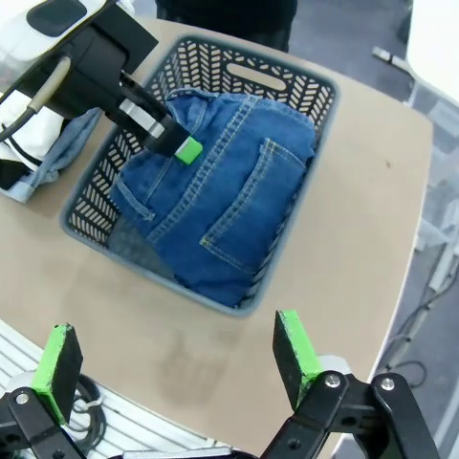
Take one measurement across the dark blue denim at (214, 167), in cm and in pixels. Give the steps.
True size ≈ 20.8 cm
Edge pixels: (167, 265), (250, 96)
Apparent size = √((250 - 167)² + (265 - 96)²) = 188 px
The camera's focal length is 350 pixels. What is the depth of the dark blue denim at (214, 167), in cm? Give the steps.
Distance = focal length · true size / apparent size = 350 · 20.8 / 188 = 38.7 cm
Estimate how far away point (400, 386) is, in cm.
8.4
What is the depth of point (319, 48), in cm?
162.3
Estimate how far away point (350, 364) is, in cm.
40.2
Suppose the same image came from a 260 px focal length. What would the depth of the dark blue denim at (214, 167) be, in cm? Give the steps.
Distance = focal length · true size / apparent size = 260 · 20.8 / 188 = 28.8 cm
